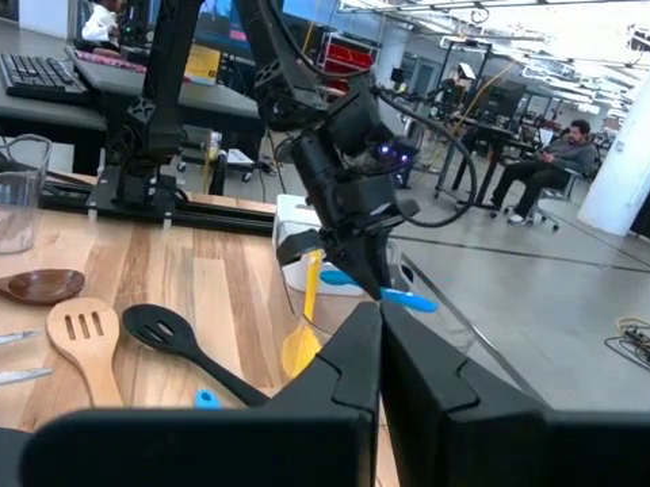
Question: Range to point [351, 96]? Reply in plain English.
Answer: The camera sees point [351, 96] at a depth of 485 mm.

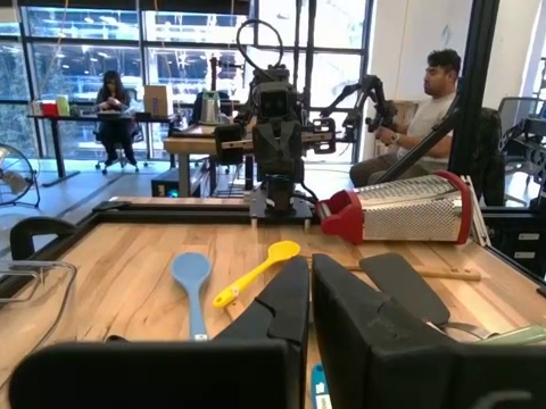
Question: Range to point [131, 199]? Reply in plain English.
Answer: The camera sees point [131, 199] at a depth of 854 mm.

